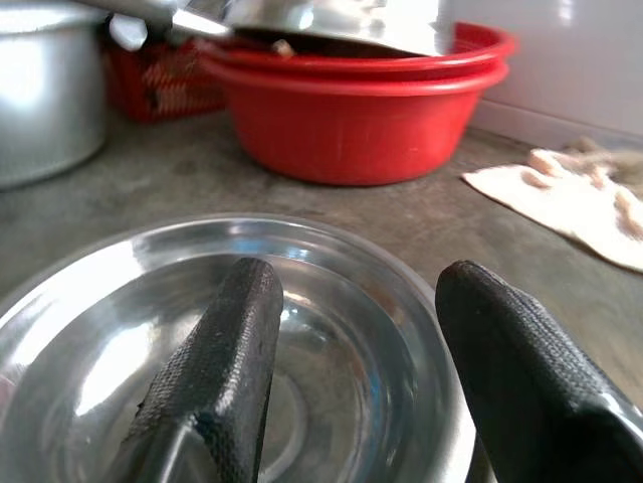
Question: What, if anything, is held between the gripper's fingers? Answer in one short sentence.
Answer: Nothing appears to be gripped, though the fingers are at a shiny metal dish.

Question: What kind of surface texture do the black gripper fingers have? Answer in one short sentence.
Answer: They have a fine, bumpy, textured surface.

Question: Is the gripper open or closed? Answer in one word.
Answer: Open

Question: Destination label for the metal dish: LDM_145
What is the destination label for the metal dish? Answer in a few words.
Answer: LDM_145

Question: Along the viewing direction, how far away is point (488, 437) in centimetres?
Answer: 7.7

